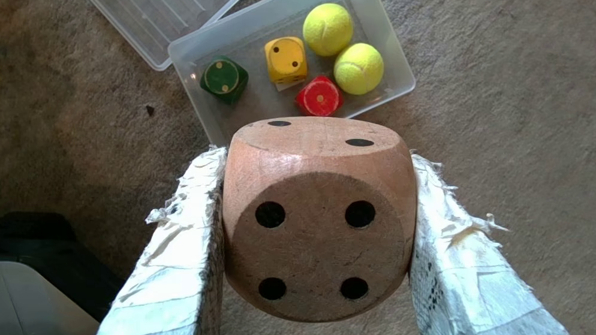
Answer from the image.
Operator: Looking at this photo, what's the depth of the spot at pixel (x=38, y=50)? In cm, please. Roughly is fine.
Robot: It's about 55 centimetres away.
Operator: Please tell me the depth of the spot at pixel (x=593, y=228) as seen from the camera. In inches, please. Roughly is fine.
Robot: Maybe 23 inches.
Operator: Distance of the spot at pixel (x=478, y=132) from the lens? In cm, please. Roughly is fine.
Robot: Around 58 centimetres.
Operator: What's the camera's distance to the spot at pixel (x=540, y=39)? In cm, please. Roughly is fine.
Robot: About 58 centimetres from the camera.
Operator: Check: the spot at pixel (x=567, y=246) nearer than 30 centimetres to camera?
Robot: no
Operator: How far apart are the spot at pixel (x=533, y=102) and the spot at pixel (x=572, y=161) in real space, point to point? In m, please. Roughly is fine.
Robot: approx 0.11 metres
